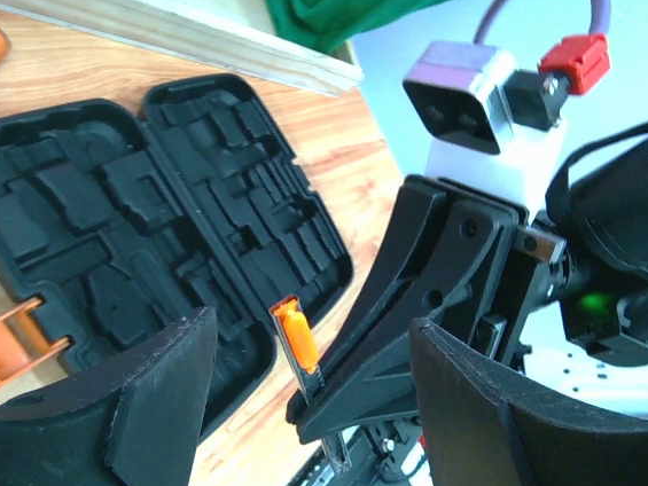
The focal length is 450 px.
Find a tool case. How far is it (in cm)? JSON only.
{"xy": [114, 216], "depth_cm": 33.6}
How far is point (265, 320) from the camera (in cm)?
38.6
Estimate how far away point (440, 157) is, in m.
0.211
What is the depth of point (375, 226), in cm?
61.4
